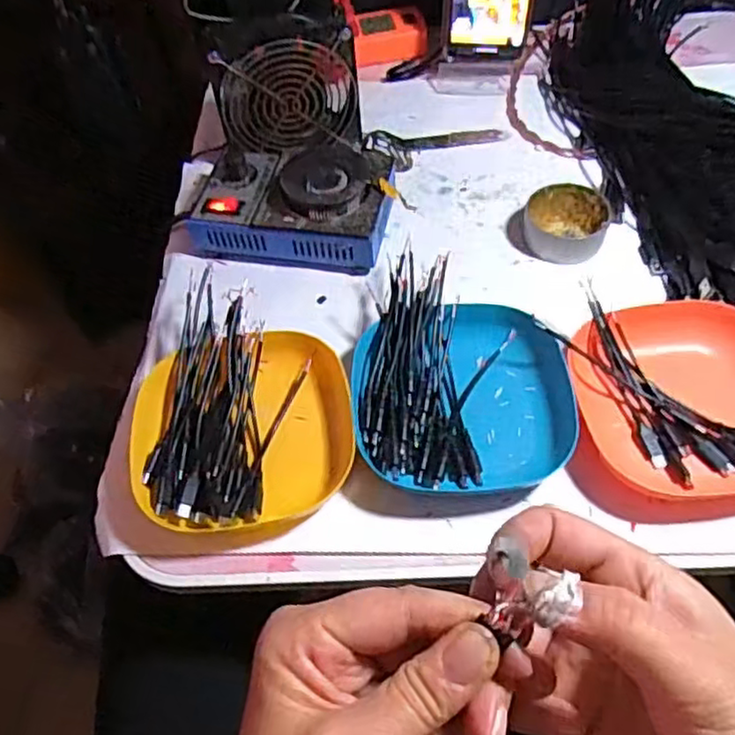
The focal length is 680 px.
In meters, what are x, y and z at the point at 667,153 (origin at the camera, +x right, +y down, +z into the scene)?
(0.234, -0.166, 0.528)

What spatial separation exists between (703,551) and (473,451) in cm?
14.4

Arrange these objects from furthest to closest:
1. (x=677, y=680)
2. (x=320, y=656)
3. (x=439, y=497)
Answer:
(x=439, y=497) > (x=320, y=656) > (x=677, y=680)

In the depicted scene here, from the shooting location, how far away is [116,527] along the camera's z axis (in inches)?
16.68

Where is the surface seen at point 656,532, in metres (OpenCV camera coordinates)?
(0.170, 0.098, 0.400)

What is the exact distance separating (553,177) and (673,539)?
1.063 ft

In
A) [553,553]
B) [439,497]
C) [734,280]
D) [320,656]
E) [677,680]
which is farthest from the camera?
[734,280]

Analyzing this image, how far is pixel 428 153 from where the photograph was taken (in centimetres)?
61.4

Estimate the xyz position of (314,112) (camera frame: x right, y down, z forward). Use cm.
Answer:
(-4.6, -22.0, 58.4)

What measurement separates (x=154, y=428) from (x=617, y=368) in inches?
12.12

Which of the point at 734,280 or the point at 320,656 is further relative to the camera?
the point at 734,280

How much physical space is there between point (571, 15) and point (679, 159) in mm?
272

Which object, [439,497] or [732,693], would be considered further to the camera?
[439,497]

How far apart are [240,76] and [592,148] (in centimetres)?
30.7

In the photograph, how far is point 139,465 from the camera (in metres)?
0.422

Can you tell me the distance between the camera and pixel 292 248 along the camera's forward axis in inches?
20.73

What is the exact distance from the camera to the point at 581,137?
60.6 centimetres

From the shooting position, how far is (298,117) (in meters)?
0.583

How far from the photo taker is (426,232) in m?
0.554

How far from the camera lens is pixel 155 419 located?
44.8 cm

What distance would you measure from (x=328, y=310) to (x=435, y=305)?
0.091 m

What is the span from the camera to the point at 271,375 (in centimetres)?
46.5

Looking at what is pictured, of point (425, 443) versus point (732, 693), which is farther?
point (425, 443)
